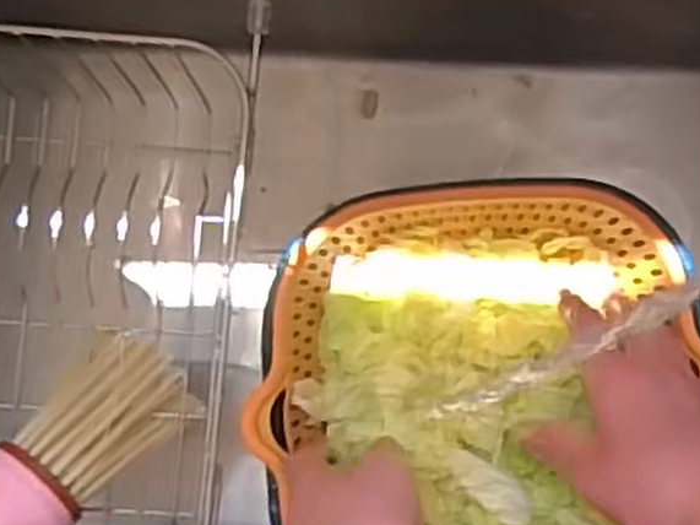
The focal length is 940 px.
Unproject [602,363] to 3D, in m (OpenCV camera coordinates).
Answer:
(0.127, 0.051, 0.471)

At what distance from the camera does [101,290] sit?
0.707 meters

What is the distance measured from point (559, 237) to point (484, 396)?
0.350ft

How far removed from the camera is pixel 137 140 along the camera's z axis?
70.3 centimetres

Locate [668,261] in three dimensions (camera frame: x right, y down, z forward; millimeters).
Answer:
(178, 0, 512)

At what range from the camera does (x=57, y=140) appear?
0.690 meters

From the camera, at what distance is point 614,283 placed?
22.10 inches

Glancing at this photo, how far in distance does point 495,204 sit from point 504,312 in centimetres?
6.9

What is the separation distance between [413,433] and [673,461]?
16.7 cm

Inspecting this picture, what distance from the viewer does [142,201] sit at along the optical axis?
71.2 centimetres

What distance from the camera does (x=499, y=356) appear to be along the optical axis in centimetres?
55.7

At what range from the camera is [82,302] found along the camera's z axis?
0.704 meters

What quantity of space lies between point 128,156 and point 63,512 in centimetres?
29.9

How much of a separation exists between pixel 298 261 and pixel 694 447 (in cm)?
22.6

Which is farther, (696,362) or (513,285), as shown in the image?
(513,285)

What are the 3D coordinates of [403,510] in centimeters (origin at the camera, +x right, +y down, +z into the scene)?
(2.4, 10.1, 40.4)

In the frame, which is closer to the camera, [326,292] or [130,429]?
[130,429]

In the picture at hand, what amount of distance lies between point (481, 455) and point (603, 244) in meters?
0.143

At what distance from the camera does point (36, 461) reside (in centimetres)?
47.2

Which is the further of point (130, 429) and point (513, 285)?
point (513, 285)

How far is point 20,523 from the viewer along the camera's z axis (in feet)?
1.535
